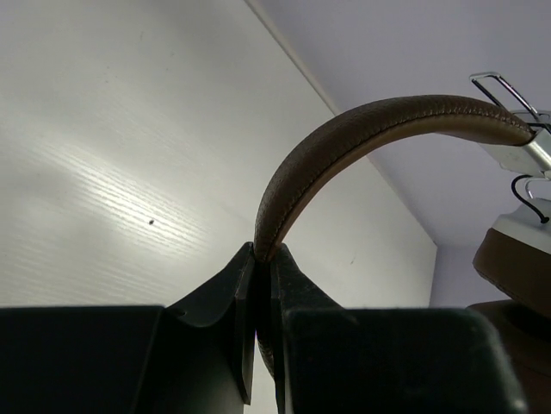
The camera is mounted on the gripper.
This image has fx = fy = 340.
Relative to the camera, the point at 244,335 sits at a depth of 8.4 centimeters.
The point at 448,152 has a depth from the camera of 58.1 centimeters.
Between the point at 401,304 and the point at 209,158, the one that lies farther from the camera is the point at 401,304.
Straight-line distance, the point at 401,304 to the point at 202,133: 61.5 centimeters.
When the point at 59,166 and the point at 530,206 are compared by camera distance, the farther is the point at 59,166.
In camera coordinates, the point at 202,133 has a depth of 34.2 centimeters.
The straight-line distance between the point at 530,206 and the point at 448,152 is 46.8 centimeters.
